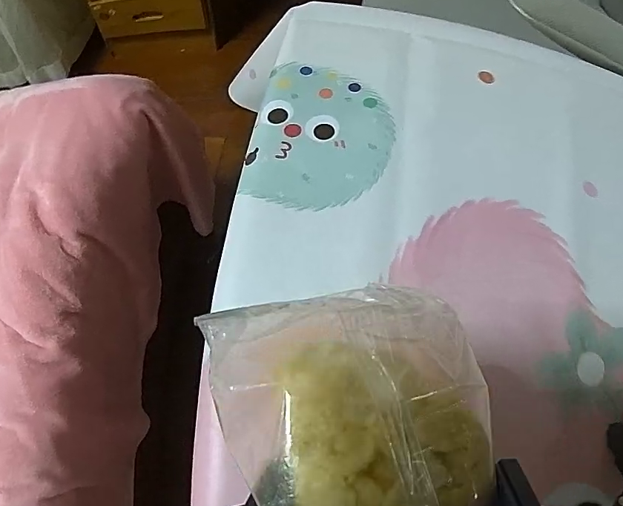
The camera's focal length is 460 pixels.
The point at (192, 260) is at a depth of 0.724m.
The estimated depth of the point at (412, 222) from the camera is 0.274m.
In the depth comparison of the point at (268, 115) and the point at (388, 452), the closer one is the point at (388, 452).
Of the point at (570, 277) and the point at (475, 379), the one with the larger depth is the point at (570, 277).
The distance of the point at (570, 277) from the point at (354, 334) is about 0.219m.
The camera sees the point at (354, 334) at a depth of 0.106m.
